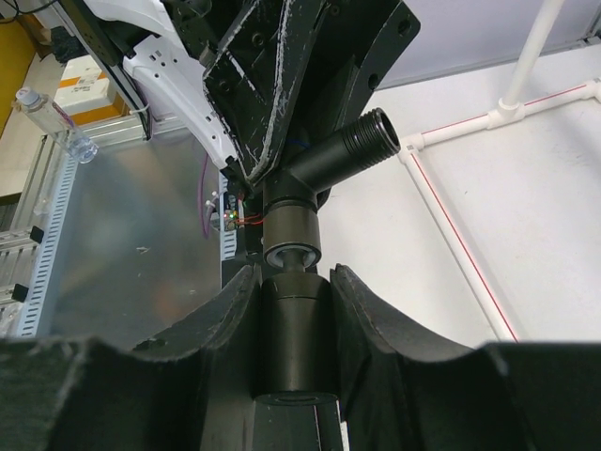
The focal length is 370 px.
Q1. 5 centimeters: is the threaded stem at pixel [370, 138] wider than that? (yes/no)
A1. No.

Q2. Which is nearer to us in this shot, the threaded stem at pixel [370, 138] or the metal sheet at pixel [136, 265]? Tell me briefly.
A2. The threaded stem sits closer.

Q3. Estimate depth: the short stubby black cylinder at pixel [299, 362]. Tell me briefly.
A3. The short stubby black cylinder at pixel [299, 362] sits about 10.3 centimeters away.

